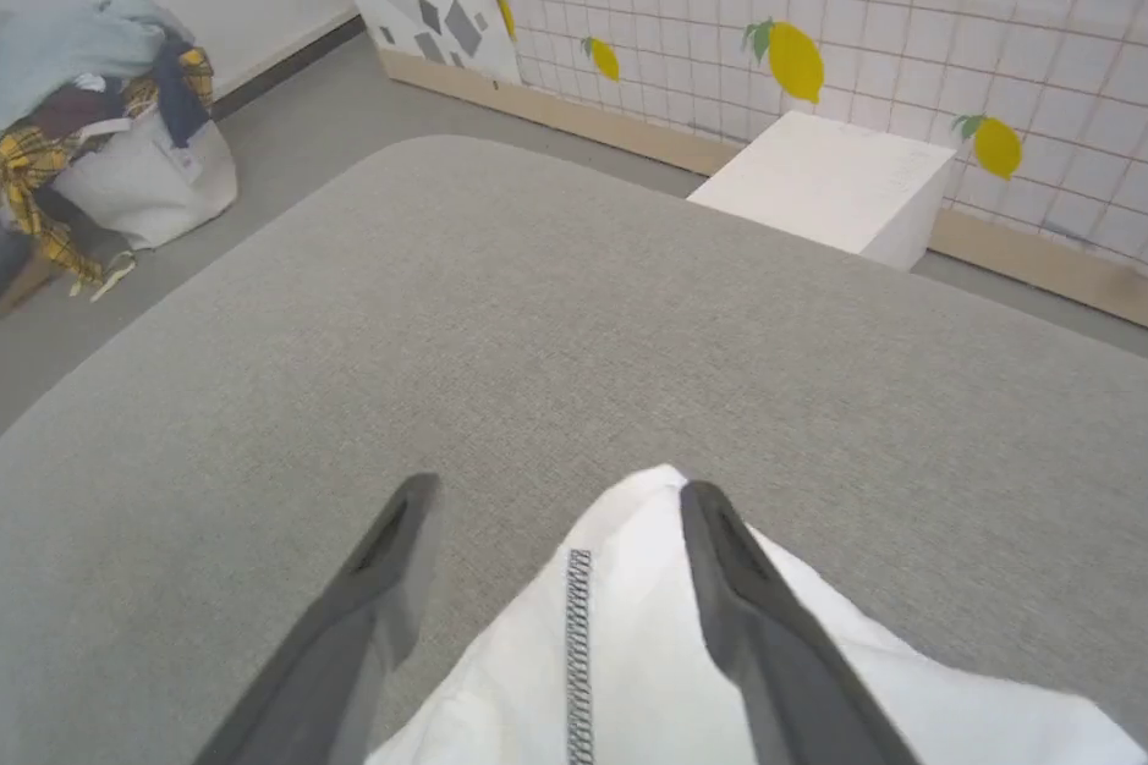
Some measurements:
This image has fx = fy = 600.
Given the white box at 834,181 and the garment at 34,154, return the one closer to the camera.
white box
What's your best estimate of how long the white bag at 149,187 is? In centimetres, please.
33.1
